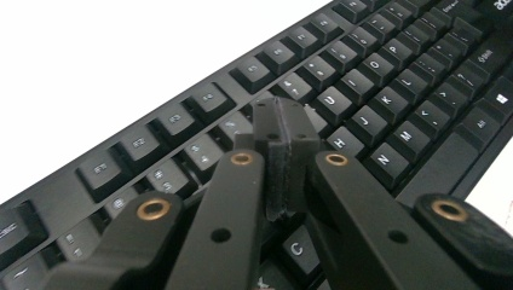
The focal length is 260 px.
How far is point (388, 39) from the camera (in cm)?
15.7
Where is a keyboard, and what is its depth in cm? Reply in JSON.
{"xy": [395, 69], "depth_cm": 14.5}
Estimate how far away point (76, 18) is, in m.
0.178
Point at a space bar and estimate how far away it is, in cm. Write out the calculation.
Location: (441, 173)
Opposite edges: (425, 165), (451, 188)
Size in pixels = √((451 − 425)² + (188 − 165)²) = 35 px
Actual size ≈ 1.5 cm
Depth = focal length × actual size ÷ size in pixels = 260 × 1.5 ÷ 35 = 11.1 cm
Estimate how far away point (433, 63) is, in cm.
14.6
